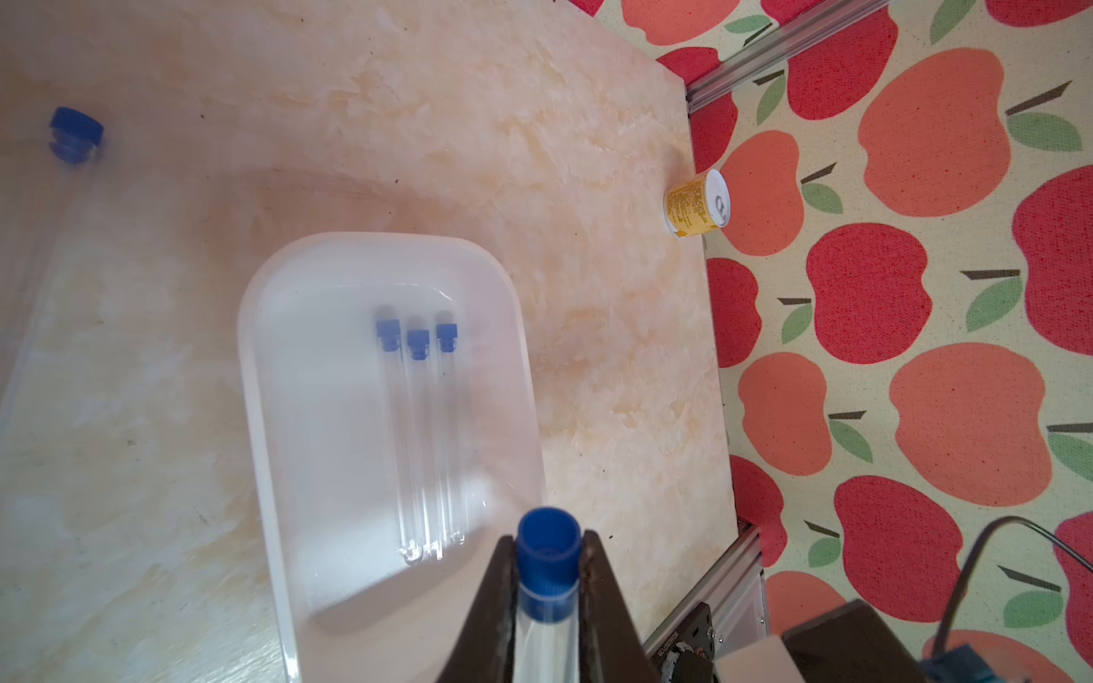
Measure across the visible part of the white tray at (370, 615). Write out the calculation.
True size ≈ 16.4 cm
Edges: (256, 474), (537, 435)
Size in the image = √((537 − 256)² + (474 − 435)²) = 284 px
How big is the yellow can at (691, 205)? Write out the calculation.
True size ≈ 9.2 cm
Edges: (665, 214), (728, 194)
Size in the image = √((728 − 665)² + (214 − 194)²) = 66 px
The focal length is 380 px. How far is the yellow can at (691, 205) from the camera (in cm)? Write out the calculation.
Depth = focal length × true size ÷ size in the image = 380 × 9.2 ÷ 66 = 53.0 cm
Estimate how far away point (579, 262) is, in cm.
42.3
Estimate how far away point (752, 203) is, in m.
0.647
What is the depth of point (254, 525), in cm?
21.9
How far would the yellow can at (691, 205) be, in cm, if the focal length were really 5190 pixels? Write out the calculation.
Depth = focal length × true size ÷ size in the image = 5190 × 9.2 ÷ 66 = 723.5 cm
